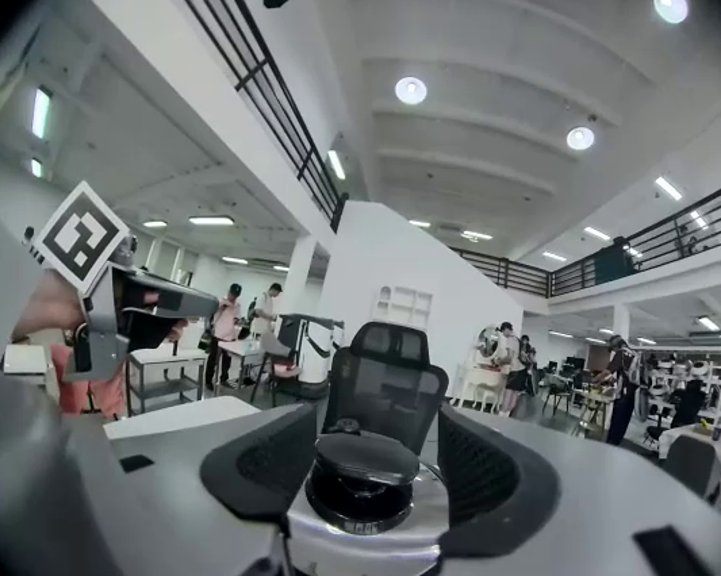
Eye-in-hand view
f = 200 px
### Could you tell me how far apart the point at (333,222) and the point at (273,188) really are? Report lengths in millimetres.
The direct distance between the point at (333,222) and the point at (273,188) works out to 2465 millimetres.

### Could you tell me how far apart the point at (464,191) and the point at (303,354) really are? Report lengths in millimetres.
The direct distance between the point at (464,191) and the point at (303,354) works out to 7155 millimetres.

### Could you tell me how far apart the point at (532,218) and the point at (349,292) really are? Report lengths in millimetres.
The direct distance between the point at (532,218) and the point at (349,292) works out to 7133 millimetres.

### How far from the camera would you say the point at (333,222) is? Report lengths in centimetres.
Seen from the camera, the point at (333,222) lies at a depth of 484 centimetres.

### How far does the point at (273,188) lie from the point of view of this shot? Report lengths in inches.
From the viewpoint of this photo, the point at (273,188) is 96 inches away.

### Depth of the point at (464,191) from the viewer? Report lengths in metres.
The point at (464,191) is at a depth of 6.33 metres.

